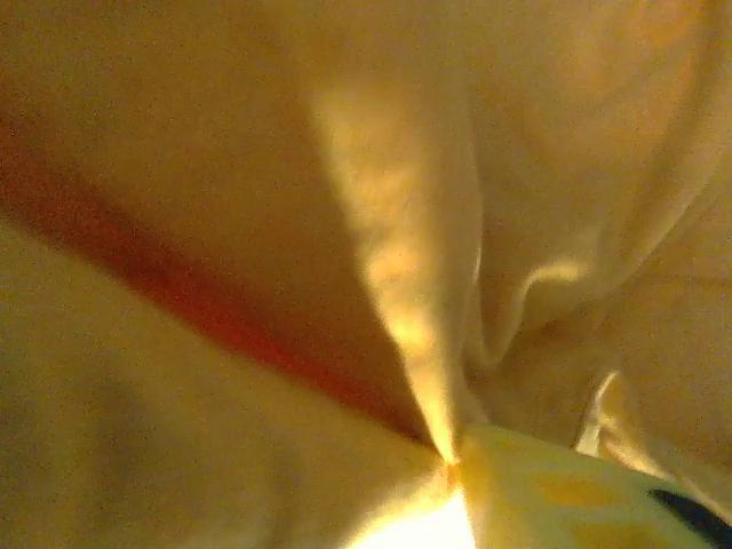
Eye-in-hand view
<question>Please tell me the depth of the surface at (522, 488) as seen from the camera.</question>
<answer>approximately 65 millimetres</answer>
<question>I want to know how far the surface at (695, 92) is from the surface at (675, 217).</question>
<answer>approximately 42 millimetres</answer>
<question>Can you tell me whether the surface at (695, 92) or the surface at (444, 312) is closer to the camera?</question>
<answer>the surface at (444, 312)</answer>
